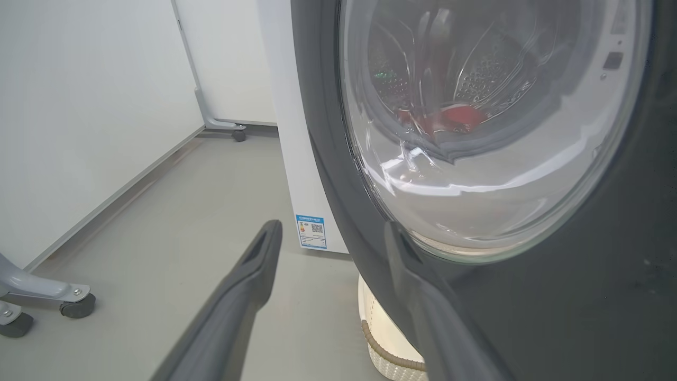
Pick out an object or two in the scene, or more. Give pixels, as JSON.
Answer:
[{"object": "blue label sticker", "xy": [312, 231]}]

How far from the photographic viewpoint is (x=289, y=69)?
0.36 m

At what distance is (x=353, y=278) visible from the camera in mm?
563

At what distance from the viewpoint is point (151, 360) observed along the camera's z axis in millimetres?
386
